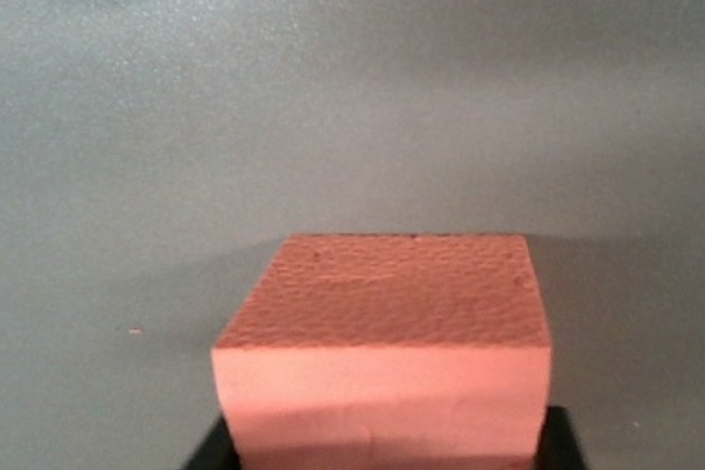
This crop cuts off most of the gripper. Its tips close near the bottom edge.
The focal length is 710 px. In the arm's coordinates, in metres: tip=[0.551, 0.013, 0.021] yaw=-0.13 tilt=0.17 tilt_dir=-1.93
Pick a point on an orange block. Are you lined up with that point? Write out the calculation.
Orange block: pixel (383, 381)
Spot straight below the gripper: (396, 464)
Offset right in the picture ≈ 0.002 m
Offset up in the picture ≈ 0.040 m
Picture right, in the arm's axes = (cos(yaw), sin(yaw)) = (cos(-0.13), sin(-0.13)) = (0.992, -0.130)
Picture up, in the arm's axes = (-sin(yaw), cos(yaw)) = (0.130, 0.992)
Move = offset right × picture right + offset up × picture up = 0.002 × (0.992, -0.130) + 0.040 × (0.130, 0.992) = (0.007, 0.039) m
New position = tip + move = (0.551, 0.013) + (0.007, 0.039) = (0.558, 0.052) m
Length of the move = √(0.007² + 0.039²) = 0.040 m
Lined up (within 0.02 m)? 0.040 ≥ 0.02, so no
